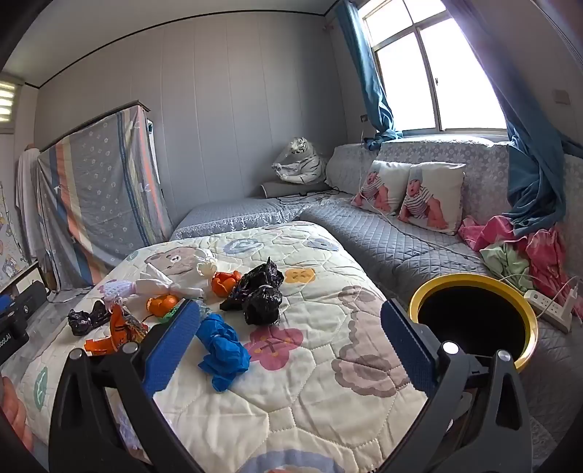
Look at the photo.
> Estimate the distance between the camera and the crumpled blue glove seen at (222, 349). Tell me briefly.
Roughly 0.23 m from the viewpoint.
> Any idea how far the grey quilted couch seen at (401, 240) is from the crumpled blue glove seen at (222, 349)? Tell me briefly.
approx 0.84 m
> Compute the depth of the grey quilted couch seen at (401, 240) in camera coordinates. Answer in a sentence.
It's 0.86 m away.
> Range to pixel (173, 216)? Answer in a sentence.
Its depth is about 2.29 m.
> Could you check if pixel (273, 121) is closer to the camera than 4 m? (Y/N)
Y
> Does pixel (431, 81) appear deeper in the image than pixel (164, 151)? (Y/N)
N
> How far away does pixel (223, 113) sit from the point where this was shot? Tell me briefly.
Looks like 2.14 m.
